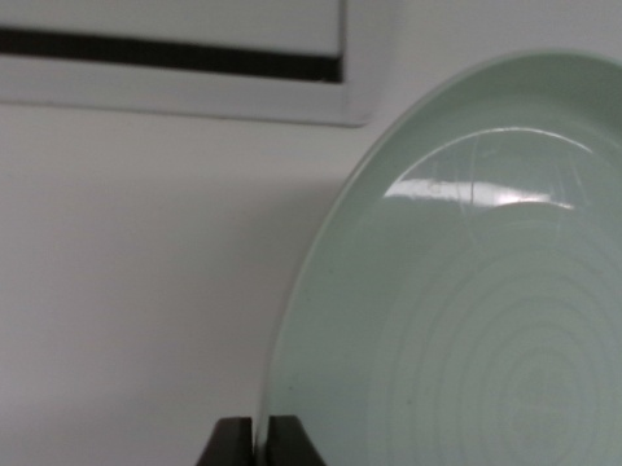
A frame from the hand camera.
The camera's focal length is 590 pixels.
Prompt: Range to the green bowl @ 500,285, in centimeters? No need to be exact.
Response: 16 centimeters

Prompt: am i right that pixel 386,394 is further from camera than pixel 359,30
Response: no

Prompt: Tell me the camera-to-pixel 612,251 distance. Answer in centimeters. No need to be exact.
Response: 18 centimeters

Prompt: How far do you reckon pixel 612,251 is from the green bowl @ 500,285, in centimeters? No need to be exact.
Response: 4 centimeters

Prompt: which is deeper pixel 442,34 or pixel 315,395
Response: pixel 442,34

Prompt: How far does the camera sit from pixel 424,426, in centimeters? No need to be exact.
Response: 15 centimeters

